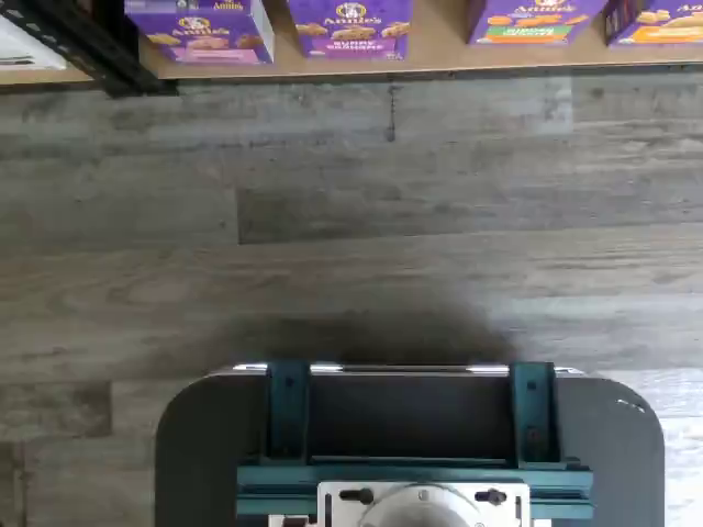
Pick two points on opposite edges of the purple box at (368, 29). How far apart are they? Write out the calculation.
Real span ≈ 13.7 cm
Opposite edges: (297, 29), (410, 29)
Apparent span = 410 − 297 = 113 px
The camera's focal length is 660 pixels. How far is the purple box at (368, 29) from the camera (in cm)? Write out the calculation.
Depth = focal length × real span / apparent span = 660 × 13.7 / 113 = 80.0 cm
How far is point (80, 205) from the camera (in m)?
1.001
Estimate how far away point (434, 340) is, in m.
0.983
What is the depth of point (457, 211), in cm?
98.5
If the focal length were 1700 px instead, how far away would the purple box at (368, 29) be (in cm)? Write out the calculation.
Depth = focal length × real span / apparent span = 1700 × 13.7 / 113 = 206.1 cm
